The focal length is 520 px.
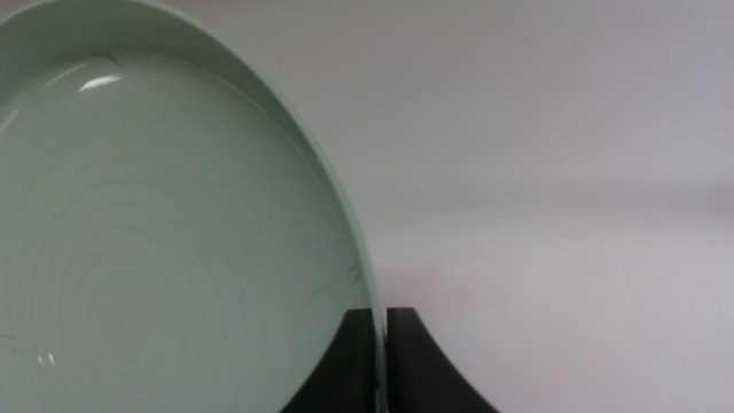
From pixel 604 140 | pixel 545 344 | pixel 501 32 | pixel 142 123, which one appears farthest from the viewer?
pixel 501 32

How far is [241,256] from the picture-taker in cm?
13.1

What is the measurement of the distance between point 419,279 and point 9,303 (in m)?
0.235

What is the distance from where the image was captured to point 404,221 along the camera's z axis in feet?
1.138

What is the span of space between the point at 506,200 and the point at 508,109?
0.065 meters

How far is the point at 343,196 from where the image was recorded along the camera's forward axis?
358mm

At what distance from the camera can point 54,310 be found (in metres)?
0.139

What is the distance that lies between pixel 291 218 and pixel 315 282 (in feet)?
0.056

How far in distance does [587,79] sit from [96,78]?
0.309 m

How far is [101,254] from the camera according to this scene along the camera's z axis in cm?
13.6

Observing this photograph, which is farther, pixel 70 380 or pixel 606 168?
pixel 606 168

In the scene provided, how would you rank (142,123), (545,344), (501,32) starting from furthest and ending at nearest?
1. (501,32)
2. (545,344)
3. (142,123)

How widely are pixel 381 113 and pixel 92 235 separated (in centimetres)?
26.3

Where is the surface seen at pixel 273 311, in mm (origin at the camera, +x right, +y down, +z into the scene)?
(-24, 27, 131)

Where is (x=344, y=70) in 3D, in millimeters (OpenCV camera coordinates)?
(-17, -102, 394)

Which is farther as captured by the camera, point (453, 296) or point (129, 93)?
point (453, 296)

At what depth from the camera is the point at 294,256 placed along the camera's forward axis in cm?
13.0

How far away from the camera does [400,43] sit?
39.0 centimetres

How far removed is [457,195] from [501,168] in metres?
0.034

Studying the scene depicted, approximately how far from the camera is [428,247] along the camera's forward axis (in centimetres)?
33.9

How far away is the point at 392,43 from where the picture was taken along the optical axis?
15.40 inches

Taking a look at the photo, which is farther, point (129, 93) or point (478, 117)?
point (478, 117)

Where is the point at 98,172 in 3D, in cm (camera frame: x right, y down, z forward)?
(-7.0, -0.9, 13.6)
